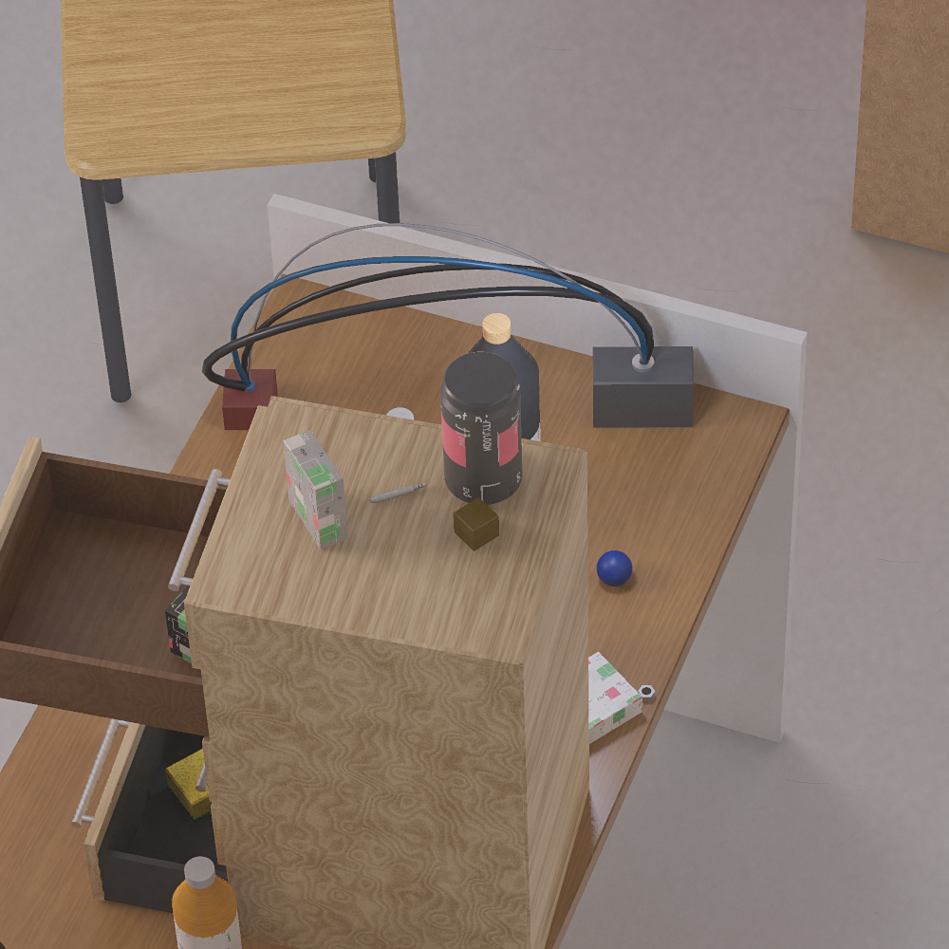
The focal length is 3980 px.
does the box at pixel x=315, y=489 sit closer to the lens than pixel x=740, y=316 does
Options: Yes | No
Yes
Distance of the jar at pixel x=481, y=428 from camera < 6 m?
Options: No | Yes
Yes
Who's closer to the camera, the bottle at pixel x=205, y=909 or pixel x=699, y=377?
Options: pixel x=699, y=377 | the bottle at pixel x=205, y=909
the bottle at pixel x=205, y=909
I want to know how far the block at pixel x=475, y=524 is from the camera.
Options: 3.70 m | 6.60 m
3.70 m
Give me the depth of pixel x=143, y=838.
Options: 2.25 m | 1.22 m | 4.18 m
4.18 m
Okay, pixel x=14, y=230 versus pixel x=528, y=826: which one's closer to the camera?
Options: pixel x=528, y=826 | pixel x=14, y=230
pixel x=528, y=826
does pixel x=316, y=599 sit further than 8 m away from the lens
Options: No | Yes
No
